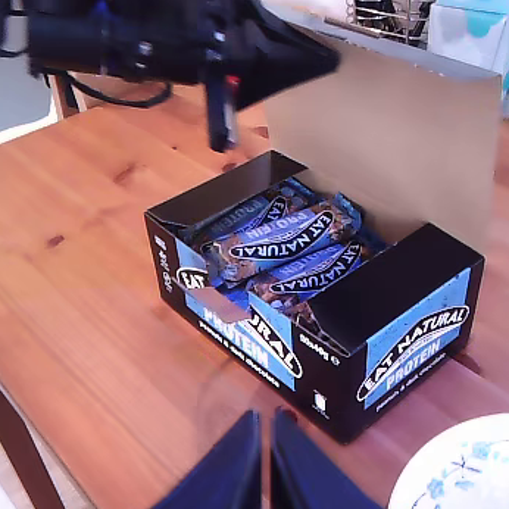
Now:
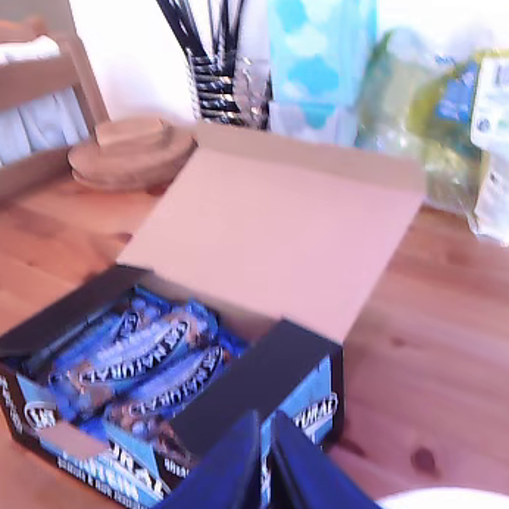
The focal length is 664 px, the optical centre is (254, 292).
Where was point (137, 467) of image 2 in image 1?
[273, 337]
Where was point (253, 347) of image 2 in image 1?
[394, 247]
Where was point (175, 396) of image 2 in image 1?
[313, 280]
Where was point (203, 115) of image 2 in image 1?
[357, 12]
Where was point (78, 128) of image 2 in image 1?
hidden
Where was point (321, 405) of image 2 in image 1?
[452, 312]
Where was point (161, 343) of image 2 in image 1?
[305, 230]
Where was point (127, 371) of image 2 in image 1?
[272, 251]
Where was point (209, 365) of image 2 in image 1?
[348, 258]
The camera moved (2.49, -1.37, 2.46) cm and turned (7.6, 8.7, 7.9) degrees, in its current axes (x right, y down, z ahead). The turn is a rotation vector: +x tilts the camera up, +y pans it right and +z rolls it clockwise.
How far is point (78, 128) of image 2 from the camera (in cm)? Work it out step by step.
Same point in image 1: hidden, so can't triangulate
Depth ≈ 107.1 cm
